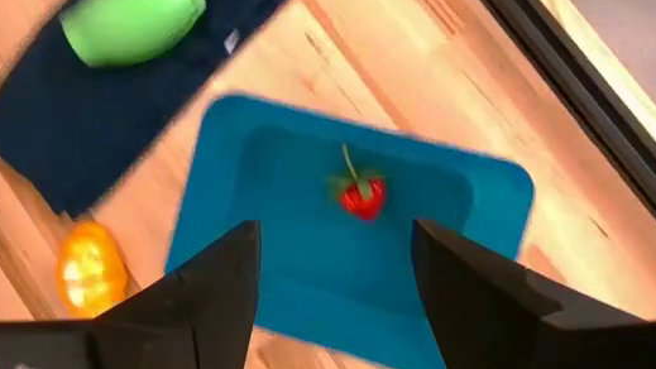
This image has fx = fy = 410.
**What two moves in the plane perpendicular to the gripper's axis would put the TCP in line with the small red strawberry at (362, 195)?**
It's 2.7 centimetres to the right and 5.3 centimetres down in the gripper's frame.

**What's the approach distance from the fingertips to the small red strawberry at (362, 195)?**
It's 13.9 centimetres.

